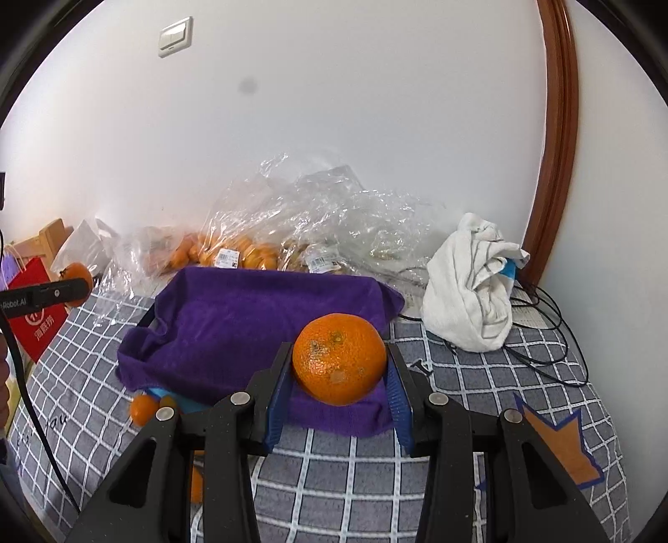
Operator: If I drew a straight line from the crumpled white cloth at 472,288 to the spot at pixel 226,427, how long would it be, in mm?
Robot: 320 mm
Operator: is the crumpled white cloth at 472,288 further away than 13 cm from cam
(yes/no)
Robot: yes
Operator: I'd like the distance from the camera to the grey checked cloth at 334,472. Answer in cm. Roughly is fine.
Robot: 19 cm
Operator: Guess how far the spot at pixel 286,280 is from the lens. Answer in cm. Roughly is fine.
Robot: 38 cm
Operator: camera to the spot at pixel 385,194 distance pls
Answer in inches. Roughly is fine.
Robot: 16 in
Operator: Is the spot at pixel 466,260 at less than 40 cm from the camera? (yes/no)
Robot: yes
